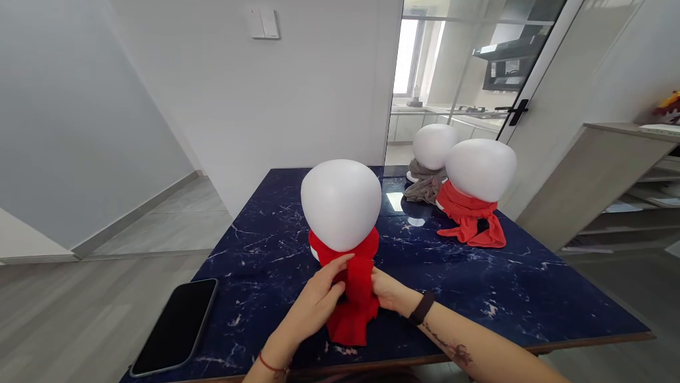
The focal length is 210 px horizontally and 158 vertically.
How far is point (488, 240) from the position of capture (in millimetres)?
507

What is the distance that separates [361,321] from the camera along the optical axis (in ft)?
1.155

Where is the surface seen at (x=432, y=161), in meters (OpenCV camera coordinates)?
(0.318, -0.135, 0.680)

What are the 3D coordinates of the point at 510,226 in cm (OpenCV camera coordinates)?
(49.3, 13.1, 57.1)

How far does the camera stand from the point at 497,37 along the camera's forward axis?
5.218ft

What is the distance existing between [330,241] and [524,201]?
1.450 meters

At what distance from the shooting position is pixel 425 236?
0.538 m

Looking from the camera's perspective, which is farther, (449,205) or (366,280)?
(449,205)

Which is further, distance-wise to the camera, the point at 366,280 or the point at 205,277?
the point at 205,277

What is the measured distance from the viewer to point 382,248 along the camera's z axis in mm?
516

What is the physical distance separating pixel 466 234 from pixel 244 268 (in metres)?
0.537

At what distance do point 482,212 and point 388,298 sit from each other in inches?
15.57

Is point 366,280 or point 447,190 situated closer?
point 366,280

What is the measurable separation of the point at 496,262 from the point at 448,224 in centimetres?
15.4

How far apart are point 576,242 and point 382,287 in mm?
1819

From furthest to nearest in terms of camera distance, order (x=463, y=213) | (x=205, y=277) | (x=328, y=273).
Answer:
1. (x=463, y=213)
2. (x=205, y=277)
3. (x=328, y=273)

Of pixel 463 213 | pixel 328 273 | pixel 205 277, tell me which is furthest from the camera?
pixel 463 213

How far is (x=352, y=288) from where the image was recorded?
1.166 feet

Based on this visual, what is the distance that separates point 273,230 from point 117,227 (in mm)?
2121

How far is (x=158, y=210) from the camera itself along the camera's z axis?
6.591 ft

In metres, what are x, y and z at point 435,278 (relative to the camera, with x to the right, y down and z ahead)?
(0.200, 0.238, 0.436)

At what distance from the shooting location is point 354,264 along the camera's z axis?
0.364 meters

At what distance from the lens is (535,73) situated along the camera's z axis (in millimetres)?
857
